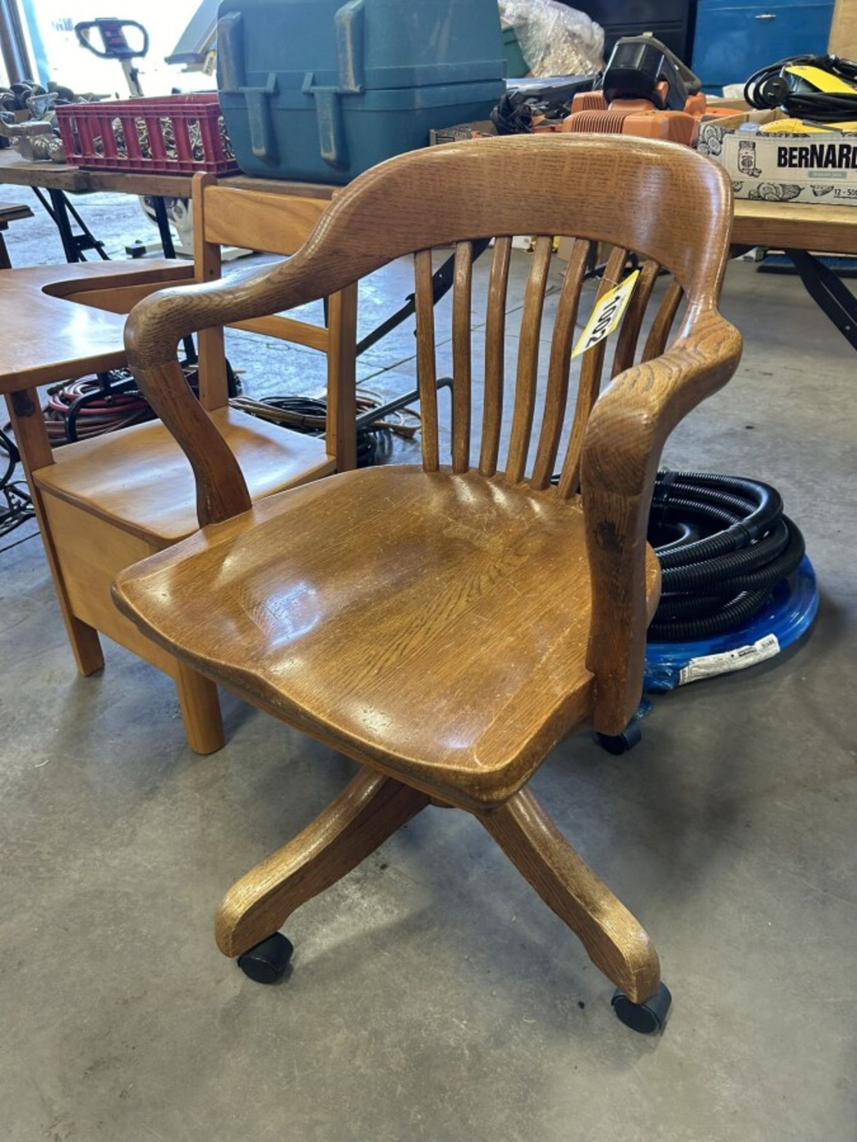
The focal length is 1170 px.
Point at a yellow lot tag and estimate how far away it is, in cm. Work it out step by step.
Position in the image: (606, 314)
Edges: (575, 357), (638, 270)
Apparent span = √((638 - 575)² + (357 - 270)²) = 107 px
Actual span ≈ 10.7 cm
Depth = focal length × actual span / apparent span = 1170 × 10.7 / 107 = 117.0 cm
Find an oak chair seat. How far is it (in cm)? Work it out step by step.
Position in the image: (396, 621)
Edges: (121, 576), (651, 603)
Apparent span = √((651 - 121)² + (603 - 576)²) = 531 px
Actual span ≈ 50.8 cm
Depth = focal length × actual span / apparent span = 1170 × 50.8 / 531 = 111.9 cm
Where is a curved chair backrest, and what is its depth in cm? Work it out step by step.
Position in the image: (505, 208)
Edges: (149, 300), (734, 358)
Apparent span = √((734 - 149)² + (358 - 300)²) = 588 px
Actual span ≈ 61.4 cm
Depth = focal length × actual span / apparent span = 1170 × 61.4 / 588 = 122.2 cm
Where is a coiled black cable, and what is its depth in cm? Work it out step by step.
Position in the image: (716, 552)
Edges: (690, 640), (740, 477)
Apparent span = √((740 - 690)² + (640 - 477)²) = 170 px
Actual span ≈ 25.0 cm
Depth = focal length × actual span / apparent span = 1170 × 25.0 / 170 = 172.1 cm
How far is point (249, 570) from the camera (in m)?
1.182
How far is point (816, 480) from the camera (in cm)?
232.2
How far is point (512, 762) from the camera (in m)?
0.934
